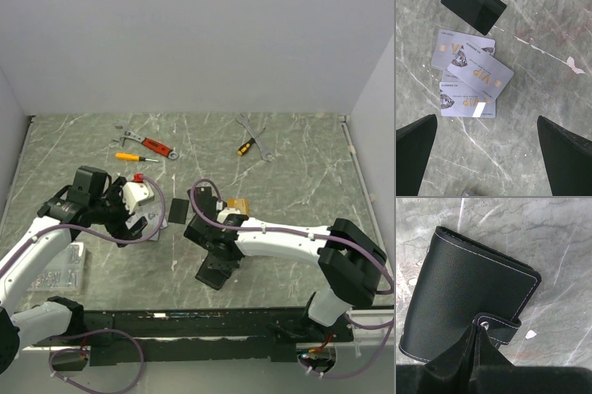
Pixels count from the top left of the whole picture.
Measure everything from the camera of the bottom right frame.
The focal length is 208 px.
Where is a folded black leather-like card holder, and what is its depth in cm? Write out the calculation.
Location: (459, 295)
Edges: (415, 286), (515, 332)
Size in the image = √((515 - 415)² + (332 - 286)²) = 110 px
Real size ≈ 8.0 cm
Distance from the camera = focal length · real size / size in the image = 208 · 8.0 / 110 = 15.1 cm
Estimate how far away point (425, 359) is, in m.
0.169
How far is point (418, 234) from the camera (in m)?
0.138
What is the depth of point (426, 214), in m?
0.132
